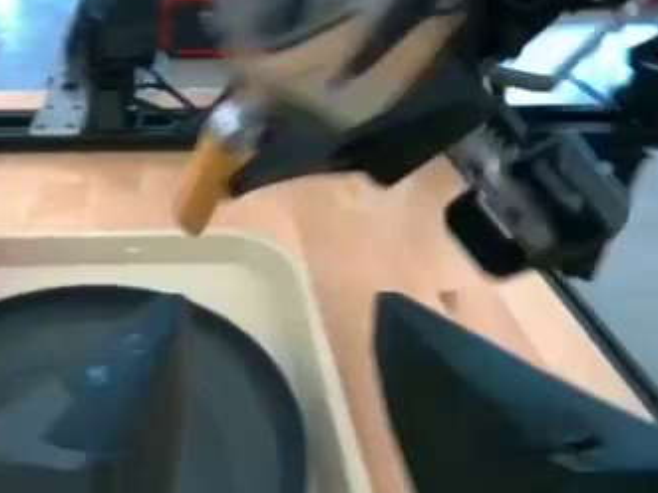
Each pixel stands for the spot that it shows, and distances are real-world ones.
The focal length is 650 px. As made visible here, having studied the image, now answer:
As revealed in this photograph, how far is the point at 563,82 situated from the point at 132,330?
2.610ft

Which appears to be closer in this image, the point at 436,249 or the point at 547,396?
the point at 547,396

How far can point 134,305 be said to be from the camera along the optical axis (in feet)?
1.34

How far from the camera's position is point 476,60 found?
211 mm

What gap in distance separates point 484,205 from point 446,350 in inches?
6.35

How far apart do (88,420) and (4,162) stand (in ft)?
2.10

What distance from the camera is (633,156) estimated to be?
2.585 feet

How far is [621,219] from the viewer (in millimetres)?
221

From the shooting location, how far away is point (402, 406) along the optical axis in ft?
0.31

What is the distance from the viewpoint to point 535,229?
0.745 ft

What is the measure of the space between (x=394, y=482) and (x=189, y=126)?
44.7 centimetres

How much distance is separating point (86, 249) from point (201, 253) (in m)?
0.09

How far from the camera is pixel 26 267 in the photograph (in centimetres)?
47.7

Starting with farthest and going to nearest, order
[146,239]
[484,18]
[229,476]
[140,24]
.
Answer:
1. [140,24]
2. [146,239]
3. [229,476]
4. [484,18]

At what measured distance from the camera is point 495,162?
0.743ft

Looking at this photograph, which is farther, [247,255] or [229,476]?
[247,255]

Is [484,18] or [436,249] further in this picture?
[436,249]

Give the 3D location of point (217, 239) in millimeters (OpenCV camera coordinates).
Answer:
(-91, -6, 514)

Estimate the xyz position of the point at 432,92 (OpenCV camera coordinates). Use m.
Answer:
(0.031, -0.047, 0.203)

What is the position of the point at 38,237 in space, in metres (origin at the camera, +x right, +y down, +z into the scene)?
(-0.228, -0.007, 0.479)

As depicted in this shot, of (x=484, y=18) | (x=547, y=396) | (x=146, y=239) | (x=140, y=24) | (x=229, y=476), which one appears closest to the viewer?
(x=547, y=396)

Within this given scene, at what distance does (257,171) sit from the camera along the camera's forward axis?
187 millimetres

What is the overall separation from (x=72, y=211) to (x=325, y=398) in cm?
31.0
